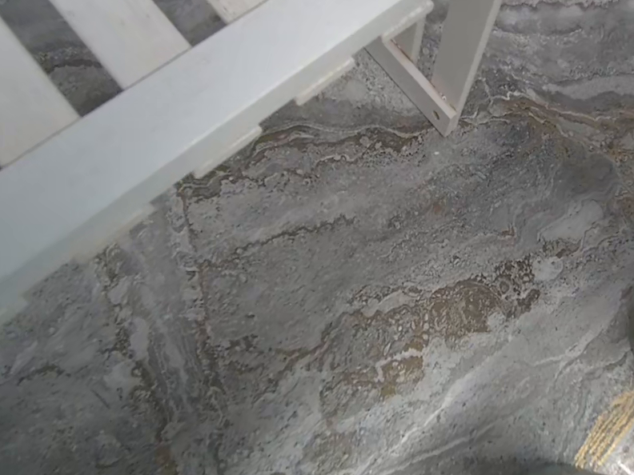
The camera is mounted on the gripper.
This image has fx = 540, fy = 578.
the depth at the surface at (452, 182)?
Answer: approx. 10.9 in
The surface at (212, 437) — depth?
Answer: approx. 10.1 in
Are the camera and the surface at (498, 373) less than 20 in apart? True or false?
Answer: true
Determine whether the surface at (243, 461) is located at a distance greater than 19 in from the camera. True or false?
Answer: false
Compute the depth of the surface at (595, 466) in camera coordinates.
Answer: approx. 9.2 in
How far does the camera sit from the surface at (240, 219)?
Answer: approx. 11.1 in
